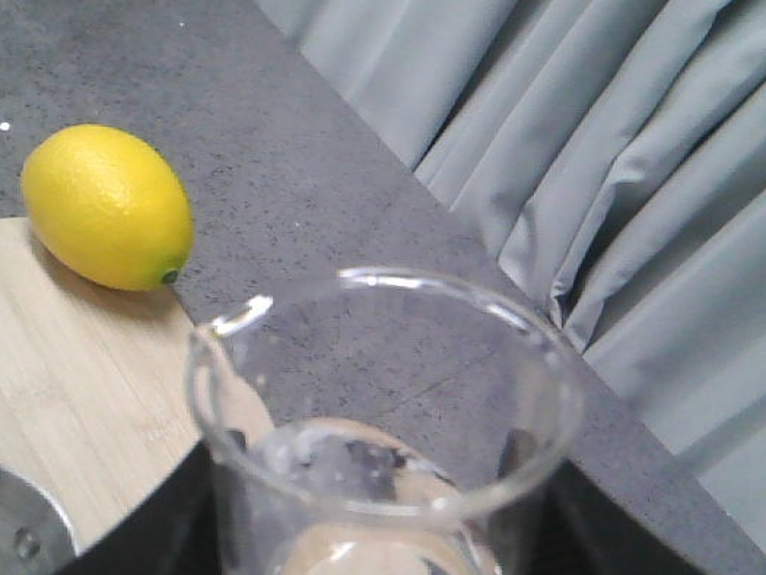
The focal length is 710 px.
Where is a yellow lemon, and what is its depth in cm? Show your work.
Position in the image: (108, 209)
Edges: (44, 141), (177, 274)
Size in pixels = sqrt((177 - 44)^2 + (274 - 141)^2) = 188 px
Actual size: about 8.1 cm
Distance = focal length * actual size / size in pixels = 710 * 8.1 / 188 = 30.6 cm
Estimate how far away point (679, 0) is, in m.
0.501
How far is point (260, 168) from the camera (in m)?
0.532
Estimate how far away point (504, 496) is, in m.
0.087
